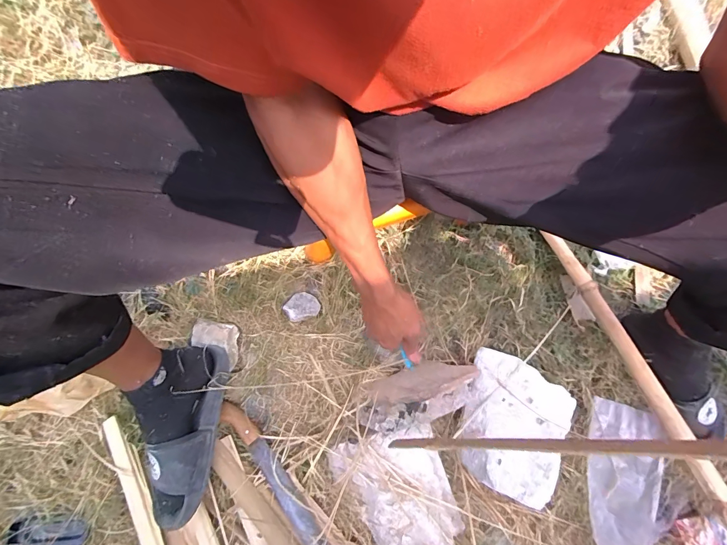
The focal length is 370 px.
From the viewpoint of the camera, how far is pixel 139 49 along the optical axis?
0.806 ft

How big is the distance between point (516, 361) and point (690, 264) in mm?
303

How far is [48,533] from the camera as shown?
564 mm

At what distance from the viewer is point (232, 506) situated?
58.5cm

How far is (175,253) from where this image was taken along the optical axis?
30.2 cm

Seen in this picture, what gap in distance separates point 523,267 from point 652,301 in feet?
0.750

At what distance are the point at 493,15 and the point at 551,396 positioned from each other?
51.7 cm

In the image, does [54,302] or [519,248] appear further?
[519,248]

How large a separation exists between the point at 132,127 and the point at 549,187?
33.8cm

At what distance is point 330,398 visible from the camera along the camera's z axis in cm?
62.1

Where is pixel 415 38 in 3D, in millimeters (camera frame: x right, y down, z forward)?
(31, -142, 223)

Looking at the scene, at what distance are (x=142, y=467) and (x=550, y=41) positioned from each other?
738 mm

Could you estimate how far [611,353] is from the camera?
25.63 inches

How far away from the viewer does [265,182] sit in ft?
1.120

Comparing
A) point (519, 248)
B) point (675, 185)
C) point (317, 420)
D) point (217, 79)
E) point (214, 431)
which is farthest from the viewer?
point (519, 248)

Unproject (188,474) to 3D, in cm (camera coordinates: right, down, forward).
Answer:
(-24.9, 28.7, 52.4)

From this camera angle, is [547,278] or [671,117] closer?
[671,117]

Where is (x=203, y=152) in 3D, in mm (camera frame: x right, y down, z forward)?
(-129, -97, 296)

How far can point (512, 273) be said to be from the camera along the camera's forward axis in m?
0.665

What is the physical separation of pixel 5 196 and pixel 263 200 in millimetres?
175

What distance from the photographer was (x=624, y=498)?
1.842 feet

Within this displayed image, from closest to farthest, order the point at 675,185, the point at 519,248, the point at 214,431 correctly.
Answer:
the point at 675,185
the point at 214,431
the point at 519,248

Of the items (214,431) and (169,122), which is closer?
(169,122)
